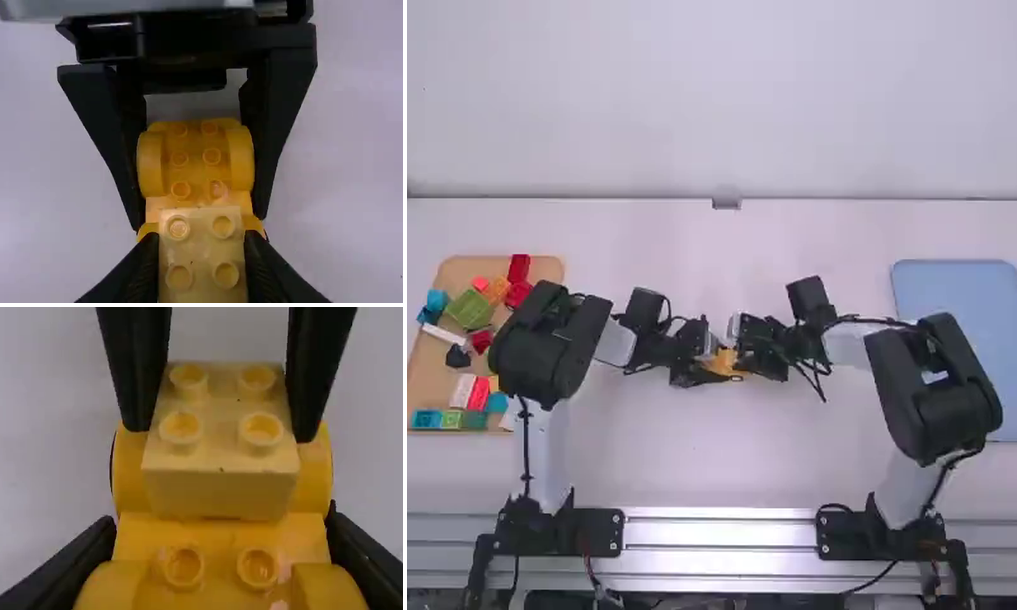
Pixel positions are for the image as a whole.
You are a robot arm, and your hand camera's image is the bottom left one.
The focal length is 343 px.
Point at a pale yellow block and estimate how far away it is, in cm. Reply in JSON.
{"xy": [221, 481], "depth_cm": 6.9}
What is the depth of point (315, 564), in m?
0.073
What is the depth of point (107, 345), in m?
0.068
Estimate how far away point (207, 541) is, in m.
0.077
